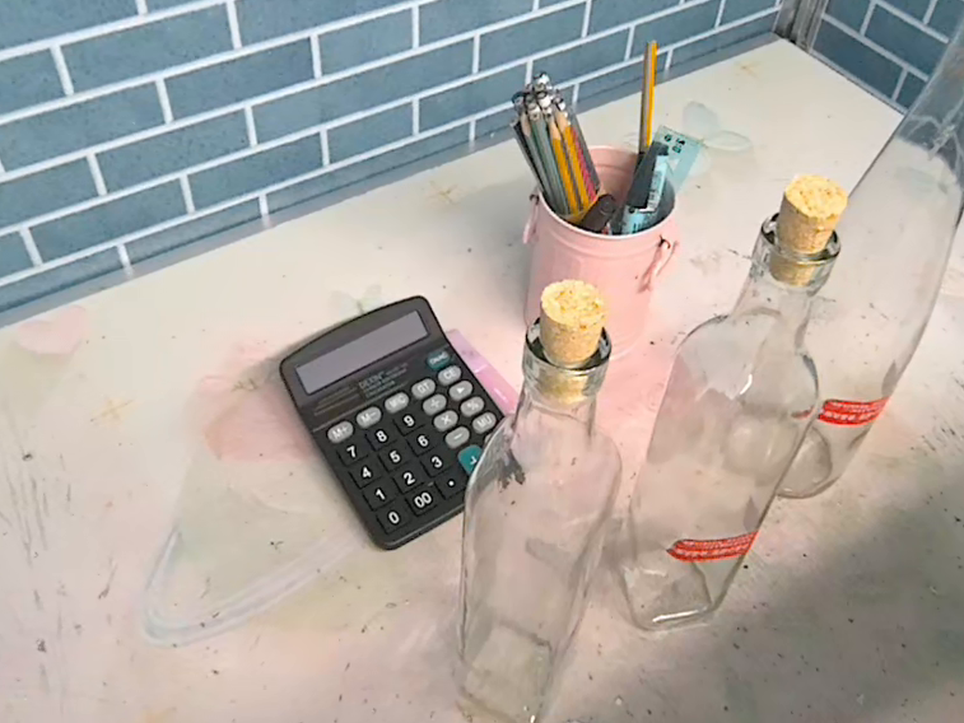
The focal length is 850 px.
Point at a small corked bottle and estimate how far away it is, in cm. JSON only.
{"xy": [544, 475], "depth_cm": 32.5}
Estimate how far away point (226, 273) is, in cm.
68.8
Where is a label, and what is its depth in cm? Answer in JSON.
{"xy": [689, 549], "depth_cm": 43.6}
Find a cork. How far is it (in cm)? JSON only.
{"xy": [816, 199], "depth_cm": 31.7}
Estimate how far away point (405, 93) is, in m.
0.75
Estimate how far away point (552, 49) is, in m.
0.81
